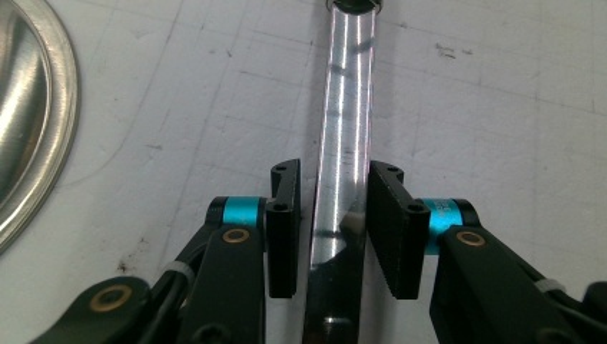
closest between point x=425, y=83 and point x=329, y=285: point x=329, y=285
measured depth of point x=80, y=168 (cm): 11.0
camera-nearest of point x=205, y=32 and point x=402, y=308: point x=402, y=308
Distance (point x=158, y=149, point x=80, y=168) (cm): 2.7
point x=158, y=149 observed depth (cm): 11.3
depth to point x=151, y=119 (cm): 11.6
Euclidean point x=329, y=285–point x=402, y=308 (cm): 3.9
